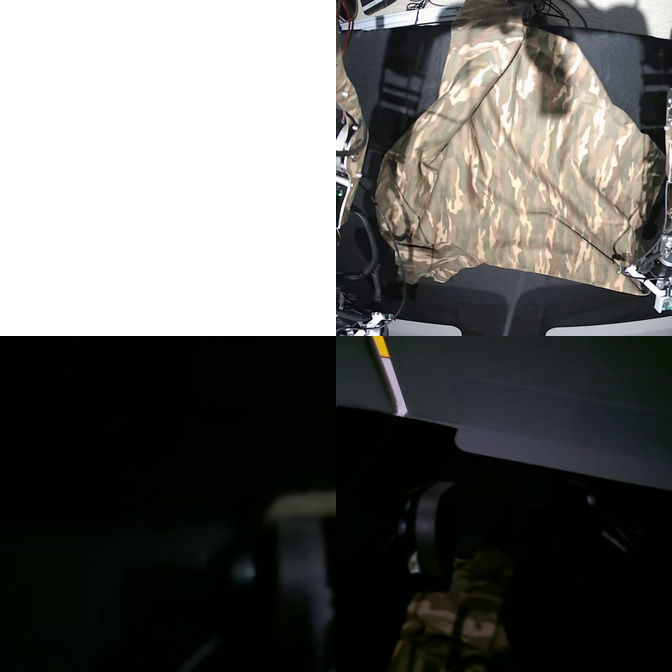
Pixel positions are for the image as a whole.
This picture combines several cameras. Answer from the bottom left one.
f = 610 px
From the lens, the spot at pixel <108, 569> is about 26.4 cm away.
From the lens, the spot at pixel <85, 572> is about 26.6 cm away.
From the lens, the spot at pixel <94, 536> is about 27.4 cm away.
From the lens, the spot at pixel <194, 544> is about 25.9 cm away.
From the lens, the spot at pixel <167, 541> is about 26.4 cm away.
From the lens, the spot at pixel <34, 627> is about 25.9 cm away.
